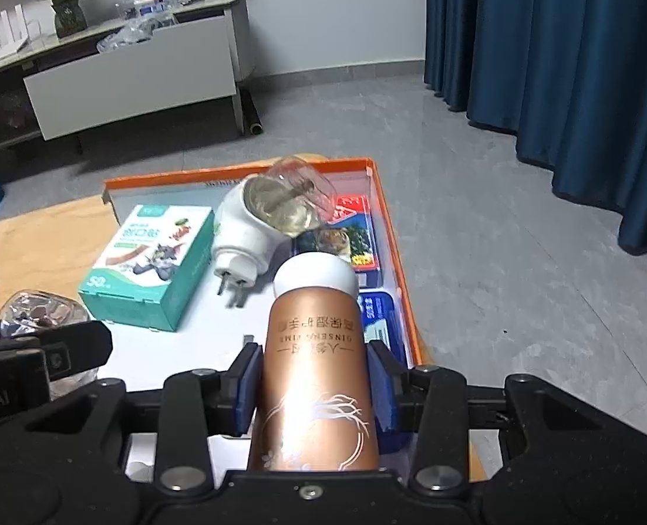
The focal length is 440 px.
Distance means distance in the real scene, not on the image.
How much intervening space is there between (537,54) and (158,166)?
1144 millimetres

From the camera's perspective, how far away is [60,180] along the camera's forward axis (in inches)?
48.90

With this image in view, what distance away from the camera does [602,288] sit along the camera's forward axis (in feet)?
2.583

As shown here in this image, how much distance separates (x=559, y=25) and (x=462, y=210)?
554 millimetres

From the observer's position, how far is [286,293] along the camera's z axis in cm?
14.4

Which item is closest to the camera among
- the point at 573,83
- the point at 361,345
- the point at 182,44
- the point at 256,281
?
the point at 361,345

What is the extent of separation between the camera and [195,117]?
1486 mm

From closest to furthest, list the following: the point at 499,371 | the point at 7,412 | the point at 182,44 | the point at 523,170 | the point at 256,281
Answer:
1. the point at 7,412
2. the point at 256,281
3. the point at 499,371
4. the point at 182,44
5. the point at 523,170

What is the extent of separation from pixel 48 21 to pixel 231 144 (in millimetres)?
871

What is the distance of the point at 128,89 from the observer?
3.479 ft

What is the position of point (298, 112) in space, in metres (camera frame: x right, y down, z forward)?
(-0.086, -0.525, 1.471)

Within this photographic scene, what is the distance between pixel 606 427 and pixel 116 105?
1287 millimetres

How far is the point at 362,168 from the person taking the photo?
33.8cm

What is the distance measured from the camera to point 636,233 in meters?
0.824

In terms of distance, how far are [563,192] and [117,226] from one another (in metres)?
1.049

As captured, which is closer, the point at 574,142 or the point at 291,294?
the point at 291,294

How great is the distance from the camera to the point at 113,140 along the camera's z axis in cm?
140.4

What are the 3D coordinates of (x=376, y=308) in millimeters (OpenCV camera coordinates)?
(29, 25, 240)

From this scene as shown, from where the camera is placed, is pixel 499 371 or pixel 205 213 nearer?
pixel 205 213

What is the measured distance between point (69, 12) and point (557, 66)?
143.7 centimetres

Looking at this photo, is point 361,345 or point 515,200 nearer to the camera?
point 361,345

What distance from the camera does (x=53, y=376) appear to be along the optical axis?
122mm

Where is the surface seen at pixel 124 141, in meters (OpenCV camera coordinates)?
(-0.703, -0.423, 1.393)
